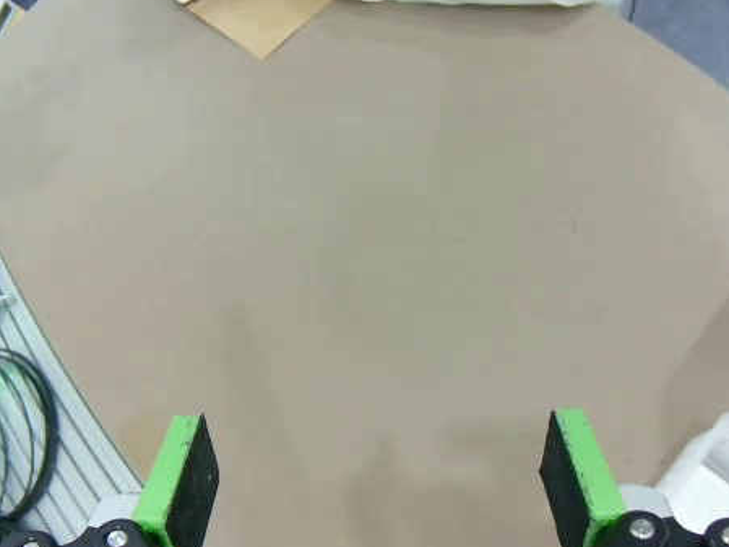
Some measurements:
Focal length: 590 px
Question: The point at (205, 383) or the point at (650, 28): which one is farther away from the camera?
Answer: The point at (650, 28)

Question: In this image, which is closer: the point at (163, 327) or the point at (585, 361)?
Answer: The point at (585, 361)

Question: In this image, which is closer: the point at (547, 135) or the point at (664, 333)?
Answer: The point at (664, 333)

Question: Does the point at (551, 202) fall at a range of less than 200 millimetres from the camera?
Answer: No

Question: Tell me how far it is between the point at (163, 327) and the point at (547, 135). No need to be exact.
Answer: 361 millimetres

